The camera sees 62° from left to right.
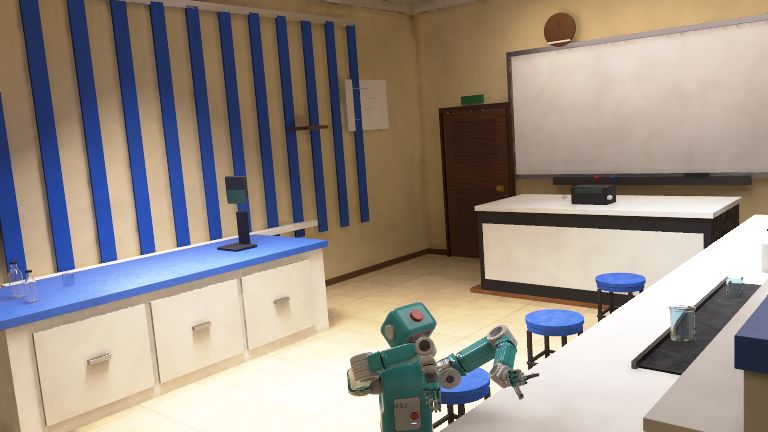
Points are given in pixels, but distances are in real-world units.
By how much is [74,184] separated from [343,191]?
10.926ft

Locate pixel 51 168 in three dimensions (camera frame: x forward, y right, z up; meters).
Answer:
(5.429, -2.816, 0.402)

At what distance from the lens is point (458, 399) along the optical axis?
3.38m

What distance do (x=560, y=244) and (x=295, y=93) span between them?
11.428ft

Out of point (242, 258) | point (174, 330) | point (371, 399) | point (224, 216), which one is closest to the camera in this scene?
point (371, 399)

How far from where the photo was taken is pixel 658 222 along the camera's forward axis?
579.6 centimetres

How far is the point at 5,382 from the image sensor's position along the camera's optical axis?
420.6 cm

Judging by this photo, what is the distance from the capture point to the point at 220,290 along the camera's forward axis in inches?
207.05

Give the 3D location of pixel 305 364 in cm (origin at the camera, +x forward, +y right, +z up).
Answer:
(535.0, -65.5, -123.9)

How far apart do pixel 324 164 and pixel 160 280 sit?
3.42m

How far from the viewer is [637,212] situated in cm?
588.5

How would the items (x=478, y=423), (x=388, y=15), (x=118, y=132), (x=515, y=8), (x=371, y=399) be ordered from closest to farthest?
(x=478, y=423) → (x=371, y=399) → (x=118, y=132) → (x=515, y=8) → (x=388, y=15)

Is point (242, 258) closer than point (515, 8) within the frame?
Yes

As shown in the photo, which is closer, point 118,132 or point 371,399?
point 371,399

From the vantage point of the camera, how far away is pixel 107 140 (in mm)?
5850

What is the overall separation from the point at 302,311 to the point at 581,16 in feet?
15.77

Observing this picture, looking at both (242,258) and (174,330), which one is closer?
(174,330)

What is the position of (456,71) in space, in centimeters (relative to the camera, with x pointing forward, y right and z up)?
(886.8, 100.3, 199.9)

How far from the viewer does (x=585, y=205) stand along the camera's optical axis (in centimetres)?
646.4

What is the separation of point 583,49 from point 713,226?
295.9 centimetres

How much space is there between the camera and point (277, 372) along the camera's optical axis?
521.4 cm

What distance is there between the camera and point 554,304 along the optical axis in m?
6.55

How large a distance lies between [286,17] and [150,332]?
4.07 m
